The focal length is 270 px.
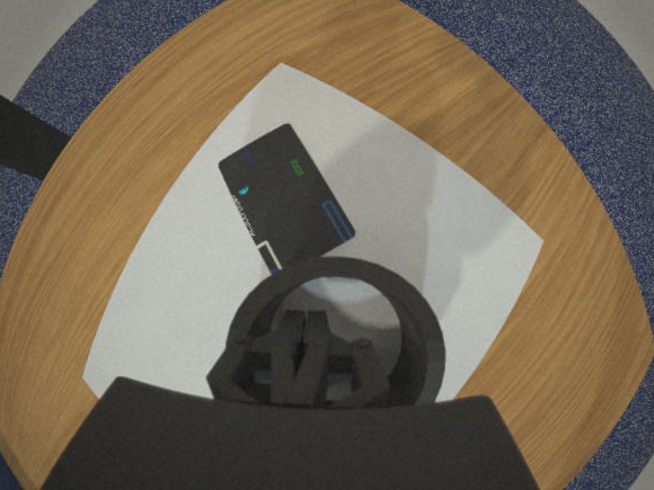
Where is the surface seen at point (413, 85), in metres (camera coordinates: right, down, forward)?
(0.061, -0.115, 0.162)

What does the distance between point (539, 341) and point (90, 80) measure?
2687 mm

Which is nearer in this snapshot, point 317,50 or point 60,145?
point 317,50

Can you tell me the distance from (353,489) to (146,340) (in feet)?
0.577

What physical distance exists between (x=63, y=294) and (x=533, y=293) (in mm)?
379

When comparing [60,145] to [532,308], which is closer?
[532,308]

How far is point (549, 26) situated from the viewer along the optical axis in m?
1.161

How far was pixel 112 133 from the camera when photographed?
0.170m

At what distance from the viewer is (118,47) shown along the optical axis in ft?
4.177

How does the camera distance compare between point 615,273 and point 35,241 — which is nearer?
point 615,273

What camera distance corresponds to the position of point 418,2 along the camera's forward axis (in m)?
1.184

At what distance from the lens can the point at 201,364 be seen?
0.147 m

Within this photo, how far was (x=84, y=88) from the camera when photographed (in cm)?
124.9

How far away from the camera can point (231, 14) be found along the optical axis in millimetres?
179

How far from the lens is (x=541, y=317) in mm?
141

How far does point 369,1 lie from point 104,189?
0.284 meters

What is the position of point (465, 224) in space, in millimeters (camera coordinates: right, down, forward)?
(85, -12, 150)
